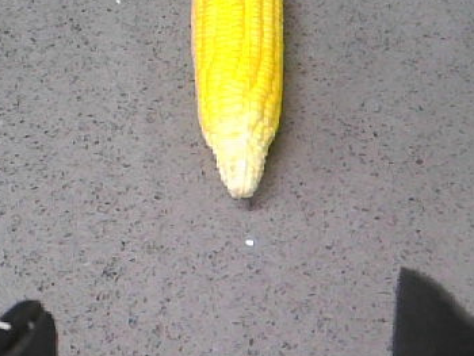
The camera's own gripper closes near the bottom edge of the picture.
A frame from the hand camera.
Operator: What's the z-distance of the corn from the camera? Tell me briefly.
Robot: That's 34.5 centimetres.
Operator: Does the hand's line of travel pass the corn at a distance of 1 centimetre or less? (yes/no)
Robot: No.
